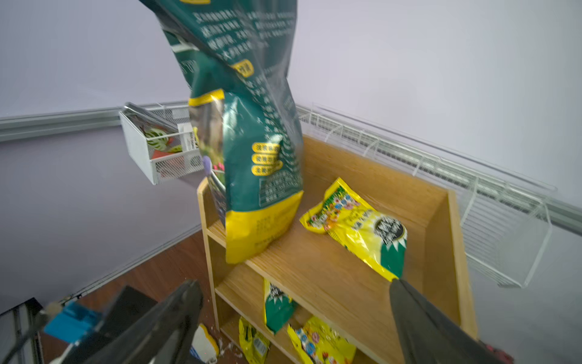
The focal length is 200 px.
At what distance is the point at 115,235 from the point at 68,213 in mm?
122

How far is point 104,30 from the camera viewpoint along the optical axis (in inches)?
15.69

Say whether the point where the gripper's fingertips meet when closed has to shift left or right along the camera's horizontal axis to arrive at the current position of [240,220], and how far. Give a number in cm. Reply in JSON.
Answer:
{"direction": "left", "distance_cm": 5.9}

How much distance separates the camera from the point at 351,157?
413mm

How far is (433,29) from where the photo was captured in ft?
1.426

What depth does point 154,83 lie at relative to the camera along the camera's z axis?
0.497m

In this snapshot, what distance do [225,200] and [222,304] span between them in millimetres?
332

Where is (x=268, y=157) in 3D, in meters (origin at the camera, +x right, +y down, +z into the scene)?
(-0.025, -0.020, 0.215)

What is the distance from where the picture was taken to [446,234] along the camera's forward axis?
0.280m

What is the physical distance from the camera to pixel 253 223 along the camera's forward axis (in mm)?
241

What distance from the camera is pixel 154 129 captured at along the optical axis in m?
0.434

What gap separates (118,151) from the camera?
493 millimetres

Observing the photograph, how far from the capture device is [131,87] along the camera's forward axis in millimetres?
466

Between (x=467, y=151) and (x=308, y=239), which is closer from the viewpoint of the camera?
(x=308, y=239)

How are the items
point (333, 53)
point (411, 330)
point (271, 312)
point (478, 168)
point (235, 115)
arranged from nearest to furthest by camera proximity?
point (411, 330), point (235, 115), point (271, 312), point (478, 168), point (333, 53)

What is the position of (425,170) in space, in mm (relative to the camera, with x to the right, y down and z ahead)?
(336, -17, 513)

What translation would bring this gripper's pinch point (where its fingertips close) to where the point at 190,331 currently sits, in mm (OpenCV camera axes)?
(-47, 14, -3)

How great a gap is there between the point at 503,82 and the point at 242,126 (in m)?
0.514

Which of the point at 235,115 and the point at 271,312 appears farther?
the point at 271,312

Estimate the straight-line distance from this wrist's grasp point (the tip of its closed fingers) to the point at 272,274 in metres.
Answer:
0.192

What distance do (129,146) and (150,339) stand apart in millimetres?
554

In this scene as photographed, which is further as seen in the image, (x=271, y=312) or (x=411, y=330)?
(x=271, y=312)

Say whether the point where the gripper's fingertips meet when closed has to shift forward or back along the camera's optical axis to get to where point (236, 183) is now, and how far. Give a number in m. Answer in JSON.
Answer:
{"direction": "forward", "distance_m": 0.121}

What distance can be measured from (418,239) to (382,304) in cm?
16.1

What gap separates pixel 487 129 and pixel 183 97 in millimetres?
731

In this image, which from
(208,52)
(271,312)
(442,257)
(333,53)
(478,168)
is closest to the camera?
(208,52)

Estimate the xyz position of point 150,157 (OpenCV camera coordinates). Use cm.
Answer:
(-29.0, -3.9, 41.7)
